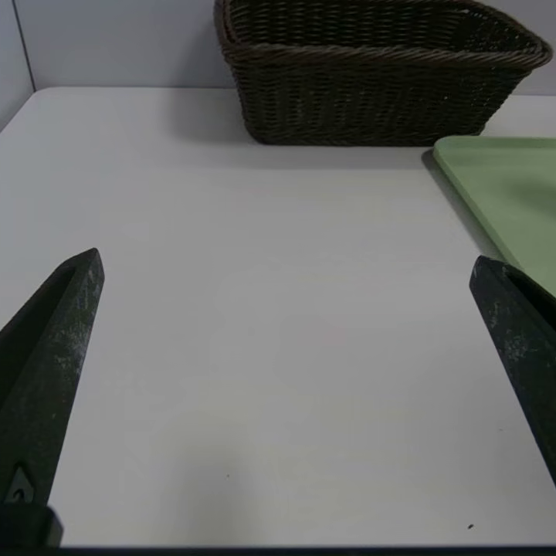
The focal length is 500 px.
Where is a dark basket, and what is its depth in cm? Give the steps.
Position in the image: (362, 72)
Edge pixels: (232, 72), (529, 72)
Size in pixels = 529 - 232 = 297 px
Real size ~ 25.5 cm
Distance = focal length * real size / size in pixels = 500 * 25.5 / 297 = 42.9 cm
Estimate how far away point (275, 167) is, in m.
0.454
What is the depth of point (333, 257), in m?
0.352
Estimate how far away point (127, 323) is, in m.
0.298
